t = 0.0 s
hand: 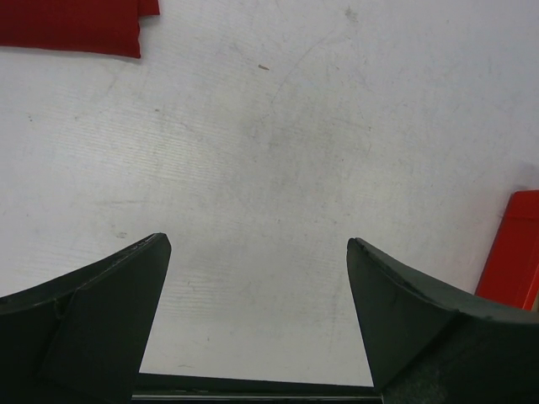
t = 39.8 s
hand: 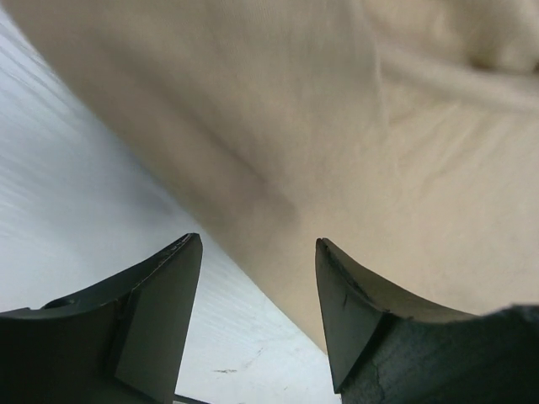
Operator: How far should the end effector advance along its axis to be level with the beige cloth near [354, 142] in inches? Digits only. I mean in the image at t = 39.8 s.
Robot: 1.8
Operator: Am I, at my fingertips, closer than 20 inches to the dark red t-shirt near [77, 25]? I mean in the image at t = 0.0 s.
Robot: yes
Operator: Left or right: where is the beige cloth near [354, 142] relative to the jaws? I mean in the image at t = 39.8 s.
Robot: right
